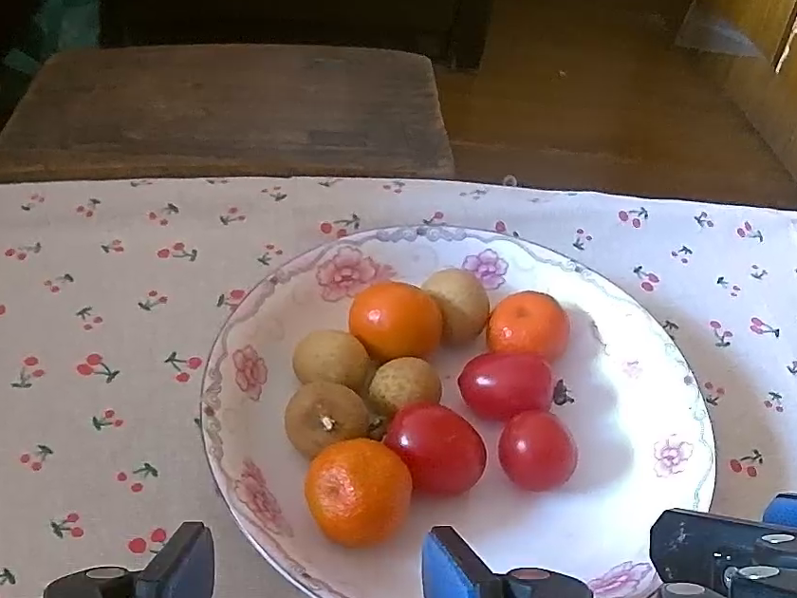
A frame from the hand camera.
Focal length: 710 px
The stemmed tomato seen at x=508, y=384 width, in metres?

About 0.034 metres across.

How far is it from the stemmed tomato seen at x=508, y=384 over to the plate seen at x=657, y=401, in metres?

Best guess: 0.064 metres.

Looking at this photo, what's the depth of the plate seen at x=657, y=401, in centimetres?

Around 25.3 centimetres.

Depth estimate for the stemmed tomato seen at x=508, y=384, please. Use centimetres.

It's roughly 24.8 centimetres from the lens.

